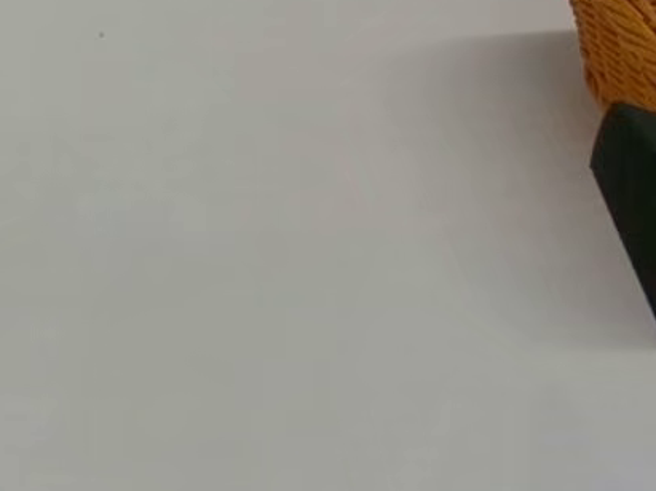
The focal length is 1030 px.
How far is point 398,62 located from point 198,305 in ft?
0.606

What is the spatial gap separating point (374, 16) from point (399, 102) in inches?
2.96

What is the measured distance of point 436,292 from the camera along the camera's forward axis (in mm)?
405

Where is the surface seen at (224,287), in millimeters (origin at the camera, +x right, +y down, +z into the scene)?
(-41, 16, 399)

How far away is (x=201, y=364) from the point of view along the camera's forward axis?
371mm

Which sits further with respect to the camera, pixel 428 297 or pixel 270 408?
pixel 428 297

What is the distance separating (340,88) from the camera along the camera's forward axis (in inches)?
19.51

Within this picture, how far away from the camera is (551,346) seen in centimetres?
38.9

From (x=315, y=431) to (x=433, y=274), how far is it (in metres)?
0.088

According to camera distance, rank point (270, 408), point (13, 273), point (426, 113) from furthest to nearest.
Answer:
point (426, 113) → point (13, 273) → point (270, 408)

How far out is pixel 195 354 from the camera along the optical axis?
37.5cm

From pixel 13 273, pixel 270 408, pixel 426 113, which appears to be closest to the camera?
pixel 270 408

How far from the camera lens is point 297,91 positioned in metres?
0.494

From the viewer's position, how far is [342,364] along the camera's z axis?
0.376 metres

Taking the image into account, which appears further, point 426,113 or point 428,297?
point 426,113

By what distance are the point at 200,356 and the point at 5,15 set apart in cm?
26.0

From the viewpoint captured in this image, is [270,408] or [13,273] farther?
[13,273]

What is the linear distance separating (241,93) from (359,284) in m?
0.132

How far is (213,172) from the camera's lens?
0.448m

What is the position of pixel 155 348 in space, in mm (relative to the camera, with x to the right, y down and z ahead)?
(-64, 38, 376)

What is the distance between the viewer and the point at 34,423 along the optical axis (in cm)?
34.9

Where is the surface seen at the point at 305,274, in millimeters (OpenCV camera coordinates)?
(-10, 11, 406)

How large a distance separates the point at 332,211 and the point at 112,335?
0.109 metres
